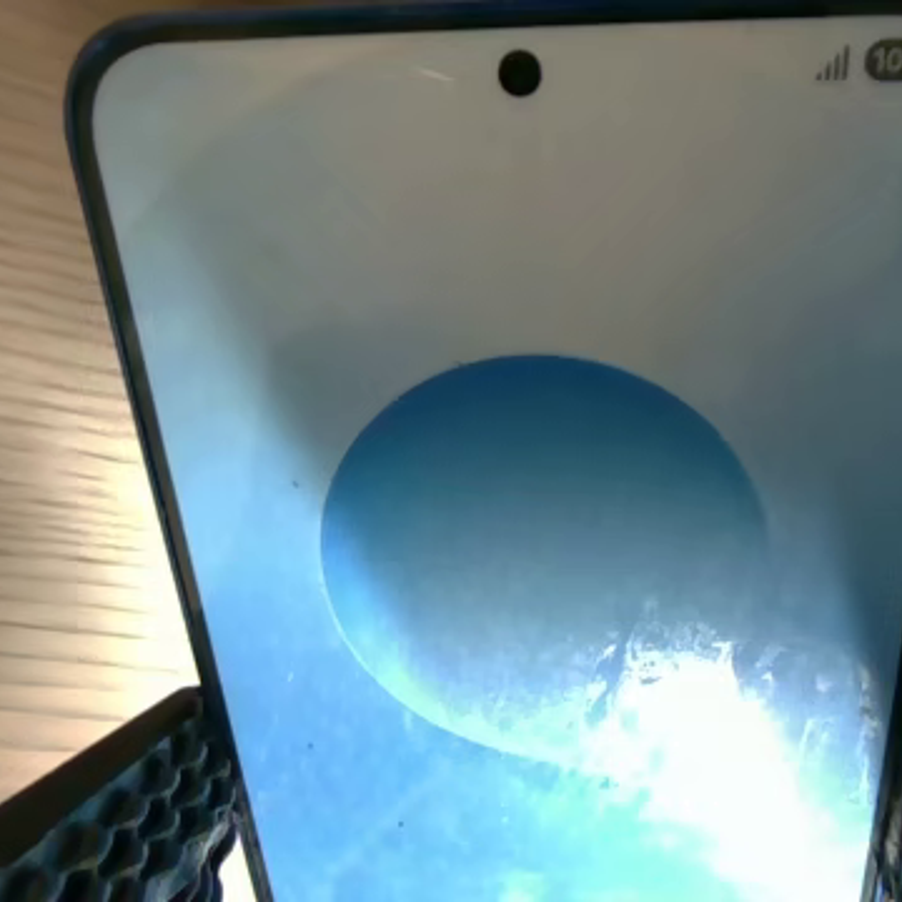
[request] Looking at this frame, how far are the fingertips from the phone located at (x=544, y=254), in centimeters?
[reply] roughly 5.6cm
